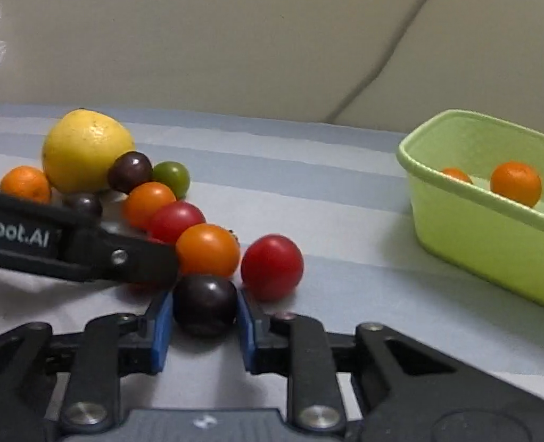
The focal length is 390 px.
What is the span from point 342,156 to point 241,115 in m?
0.164

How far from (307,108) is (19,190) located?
31.8 centimetres

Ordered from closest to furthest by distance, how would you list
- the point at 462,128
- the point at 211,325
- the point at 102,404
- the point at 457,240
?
the point at 102,404
the point at 211,325
the point at 457,240
the point at 462,128

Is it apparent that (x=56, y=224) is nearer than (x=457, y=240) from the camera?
Yes

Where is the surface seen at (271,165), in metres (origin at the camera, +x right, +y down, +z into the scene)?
(0.000, -0.044, 0.312)

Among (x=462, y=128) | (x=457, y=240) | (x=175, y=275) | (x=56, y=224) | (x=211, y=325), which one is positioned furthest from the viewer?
(x=462, y=128)

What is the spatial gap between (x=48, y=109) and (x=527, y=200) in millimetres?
544

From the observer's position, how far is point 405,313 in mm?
178

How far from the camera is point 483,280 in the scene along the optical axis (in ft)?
0.648

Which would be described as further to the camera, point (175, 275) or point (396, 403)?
point (175, 275)

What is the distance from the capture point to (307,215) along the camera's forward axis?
0.249 meters

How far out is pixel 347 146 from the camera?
1.177 ft

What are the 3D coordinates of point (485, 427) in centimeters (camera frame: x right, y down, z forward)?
(3.6, 3.3, 5.1)

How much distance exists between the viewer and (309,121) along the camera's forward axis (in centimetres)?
44.1

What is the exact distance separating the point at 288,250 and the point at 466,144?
0.215 meters

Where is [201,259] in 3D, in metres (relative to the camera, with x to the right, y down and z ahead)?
(-0.031, 0.017, 0.173)

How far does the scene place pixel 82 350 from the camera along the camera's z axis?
73 millimetres

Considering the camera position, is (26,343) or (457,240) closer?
(26,343)

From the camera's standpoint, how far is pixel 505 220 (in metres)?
0.163

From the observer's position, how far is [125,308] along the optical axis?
173 mm

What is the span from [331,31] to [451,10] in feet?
0.441

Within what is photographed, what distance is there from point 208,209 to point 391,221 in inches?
4.60

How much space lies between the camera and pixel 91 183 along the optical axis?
0.232 meters
